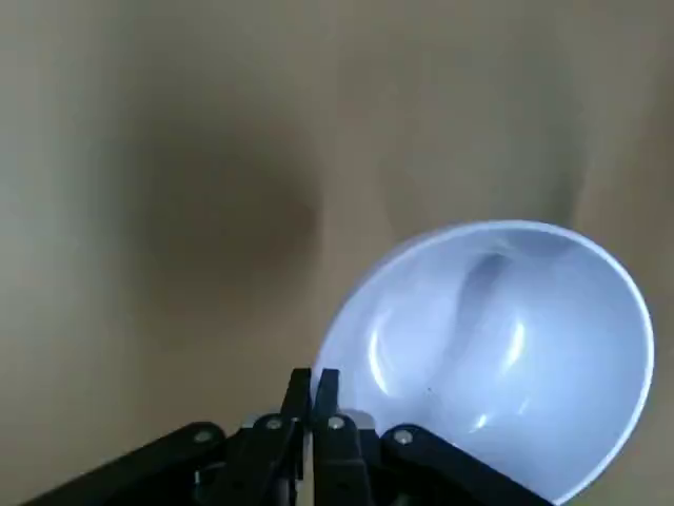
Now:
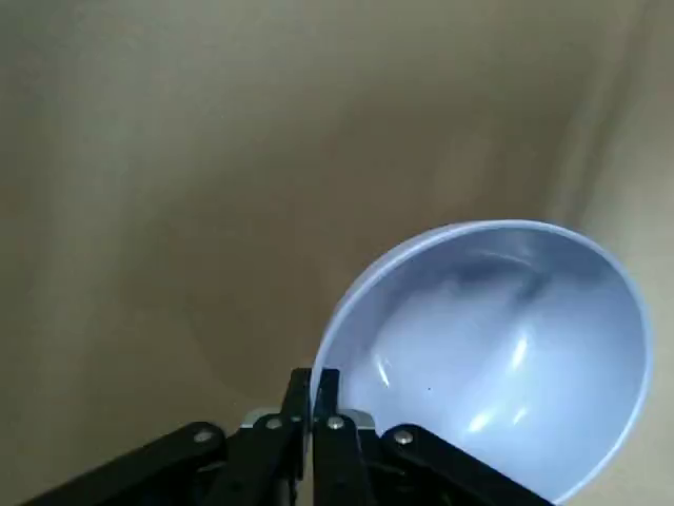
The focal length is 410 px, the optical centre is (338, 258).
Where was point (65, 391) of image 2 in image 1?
[222, 329]
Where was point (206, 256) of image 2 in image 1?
[307, 214]
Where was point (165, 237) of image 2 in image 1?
[277, 205]
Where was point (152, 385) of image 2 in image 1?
[280, 315]
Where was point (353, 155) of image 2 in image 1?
[400, 122]
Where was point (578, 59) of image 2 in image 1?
[552, 21]
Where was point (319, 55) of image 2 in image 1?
[367, 53]
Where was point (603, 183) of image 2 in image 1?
[583, 111]
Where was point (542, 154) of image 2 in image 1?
[535, 97]
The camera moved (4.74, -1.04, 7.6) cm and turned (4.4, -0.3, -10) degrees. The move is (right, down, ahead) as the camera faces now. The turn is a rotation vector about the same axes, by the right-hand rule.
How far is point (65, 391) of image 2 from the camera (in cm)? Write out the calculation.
Match in image 1: (222, 329)
Lens distortion: small
Without the rotation = (222, 329) rotated by (-4.4, 0.3, 10) degrees = (209, 340)
Disparity in x = 209 - 65 = 144 px
Pixels from centre = 209 - 338 = -129 px
Depth = (focal length · move right - pixels from centre · move ahead) / disparity = (410 · 4.74 - (-129) · 7.6) / 144 = (1943.4 - (-980.4)) / 144 = 2923.8 / 144 = 20.3 cm
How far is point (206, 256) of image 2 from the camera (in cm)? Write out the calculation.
Match in image 1: (307, 214)
Lens distortion: small
Without the rotation = (307, 214) rotated by (-4.4, 0.3, 10) degrees = (315, 241)
Disparity in x = 315 - 206 = 109 px
Pixels from centre = 315 - 338 = -23 px
Depth = (focal length · move right - pixels from centre · move ahead) / disparity = (410 · 4.74 - (-23) · 7.6) / 109 = (1943.4 - (-174.8)) / 109 = 2118.2 / 109 = 19.4 cm
